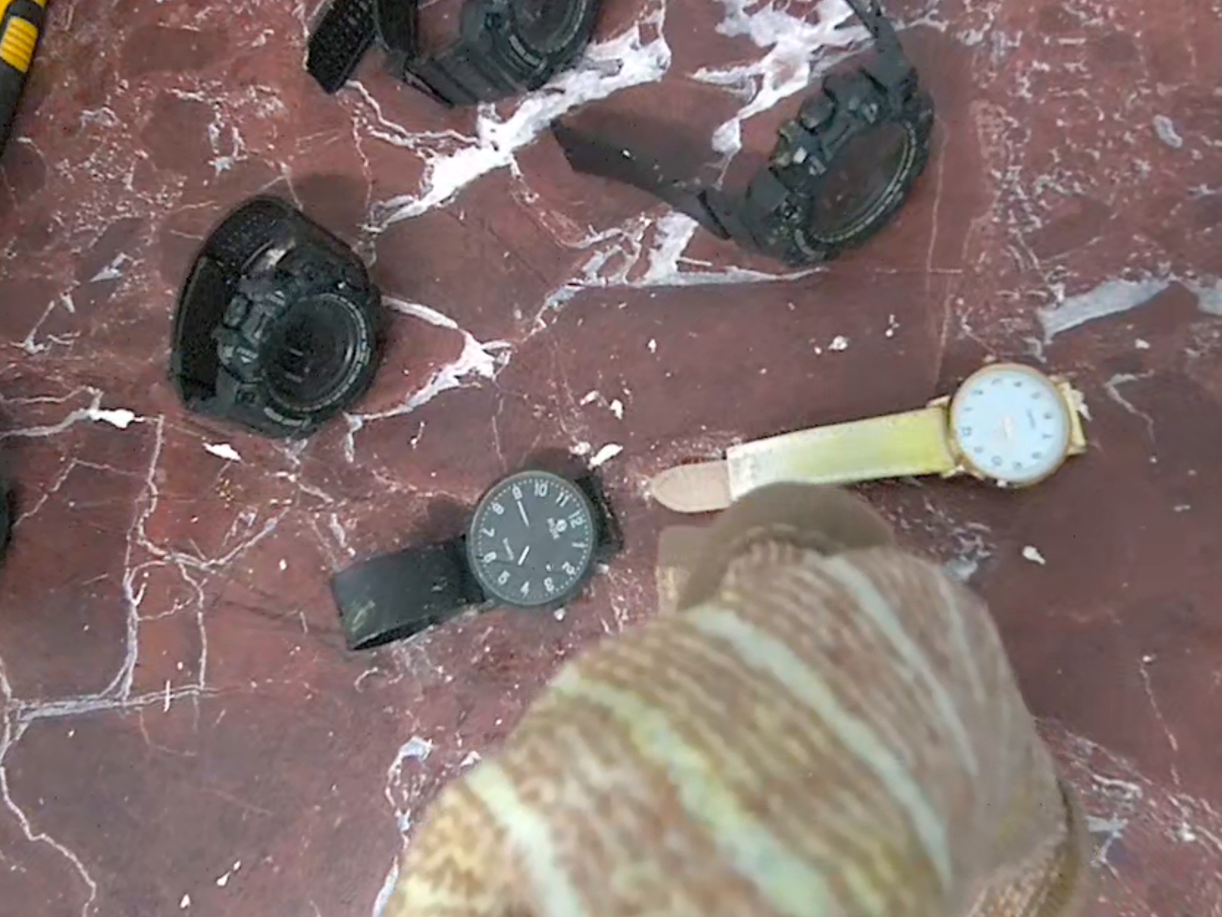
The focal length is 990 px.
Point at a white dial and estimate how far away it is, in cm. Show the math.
Pixel: (1009, 418)
Edge pixels: (1009, 363), (1009, 485)
Apparent size = 485 - 363 = 122 px
Real size: about 3.0 cm
Depth = focal length * real size / apparent size = 990 * 3.0 / 122 = 24.3 cm
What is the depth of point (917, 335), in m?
0.286
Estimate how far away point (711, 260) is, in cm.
31.1
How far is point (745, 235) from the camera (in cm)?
28.4
